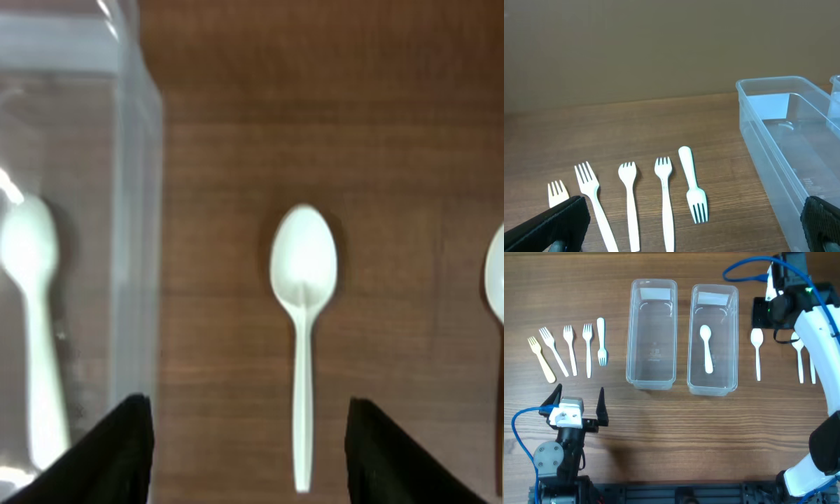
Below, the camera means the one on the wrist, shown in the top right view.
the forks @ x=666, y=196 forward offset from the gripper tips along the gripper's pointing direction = 0.18 m
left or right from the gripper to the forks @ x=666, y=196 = left
